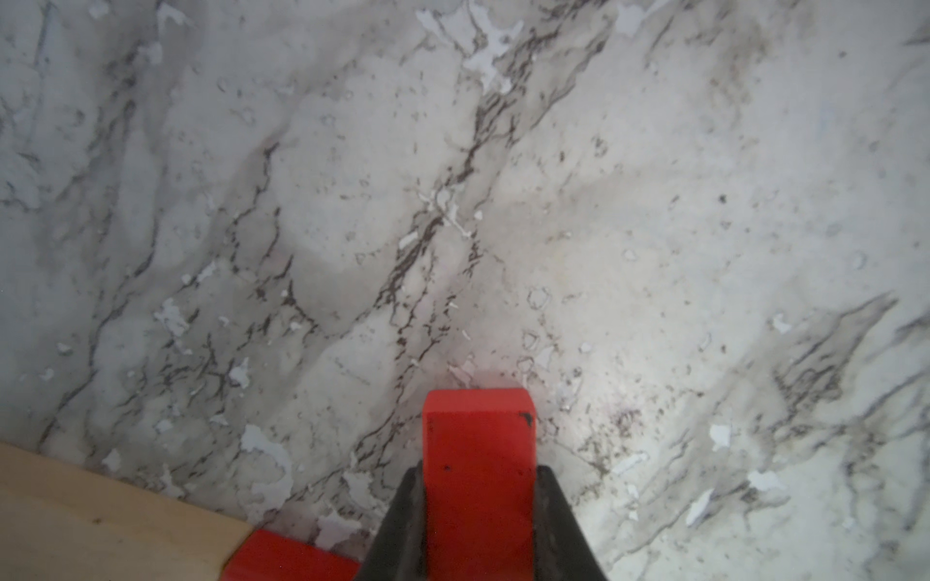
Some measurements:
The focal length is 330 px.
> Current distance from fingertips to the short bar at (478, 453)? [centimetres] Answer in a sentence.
Distance is 2.0 cm.
